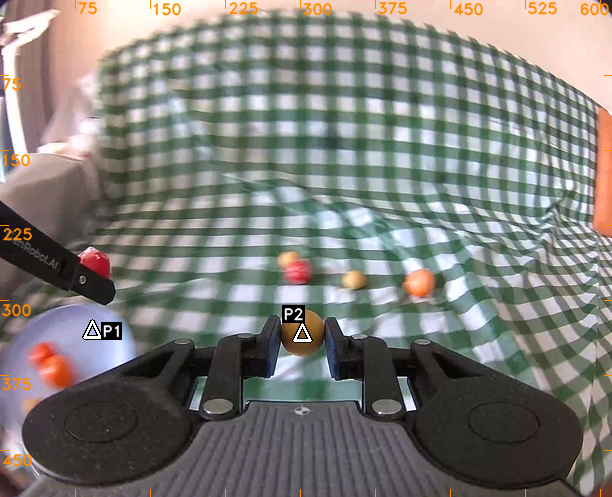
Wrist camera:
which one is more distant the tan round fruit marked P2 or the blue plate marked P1 the blue plate
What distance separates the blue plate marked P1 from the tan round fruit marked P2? 30 cm
